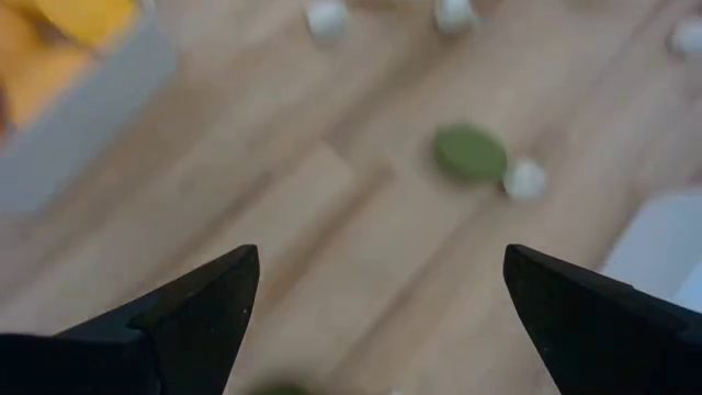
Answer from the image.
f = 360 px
the green fruit at (472, 154) camera range:
27.2cm
the green fruit at (472, 154) est. width:
5.5cm
camera-to-white bulb at (524, 177) distance:
29.5cm
